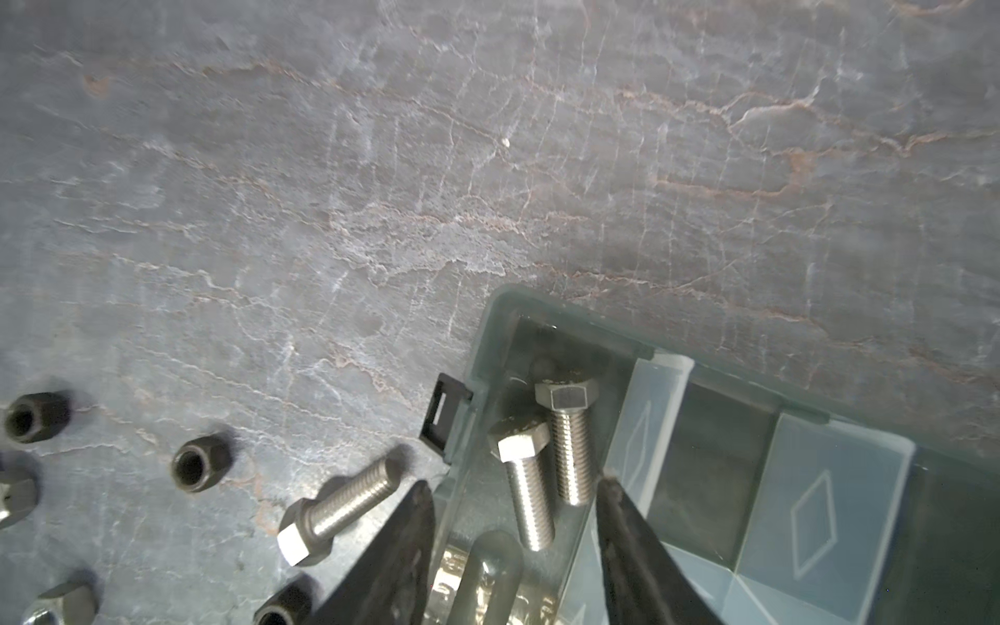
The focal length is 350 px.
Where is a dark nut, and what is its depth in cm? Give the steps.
Pixel: (203, 459)
Edge pixels: (193, 440), (208, 487)
Apparent size = √((208 - 193)² + (487 - 440)²) = 49 px
Real size ≈ 2.2 cm
Distance = focal length · real size / apparent size = 350 · 2.2 / 49 = 15.7 cm
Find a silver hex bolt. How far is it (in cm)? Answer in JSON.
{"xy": [519, 437], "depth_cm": 14.0}
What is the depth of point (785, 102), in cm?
16.5
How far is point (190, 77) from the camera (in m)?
0.193
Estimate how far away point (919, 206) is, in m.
0.156
